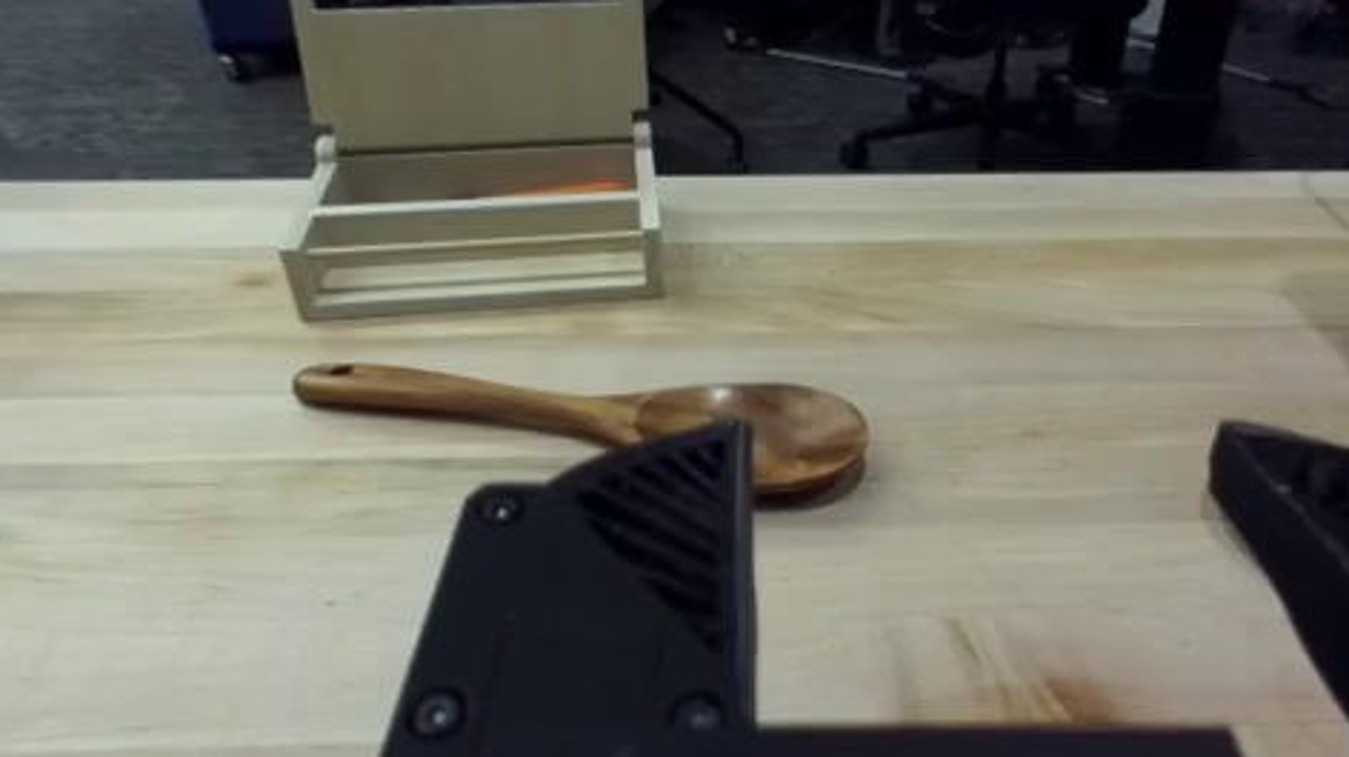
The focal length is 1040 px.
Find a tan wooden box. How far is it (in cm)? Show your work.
Pixel: (453, 169)
Edges: (336, 130), (645, 118)
Apparent span = sqrt((645 - 336)**2 + (130 - 118)**2) = 309 px
True span ~ 17.5 cm
Distance from the camera = focal length * true span / apparent span = 1040 * 17.5 / 309 = 58.9 cm
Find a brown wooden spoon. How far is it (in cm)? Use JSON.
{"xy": [807, 421], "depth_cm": 42.3}
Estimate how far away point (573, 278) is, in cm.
53.4
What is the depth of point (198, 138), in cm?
251.8
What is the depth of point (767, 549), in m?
0.39
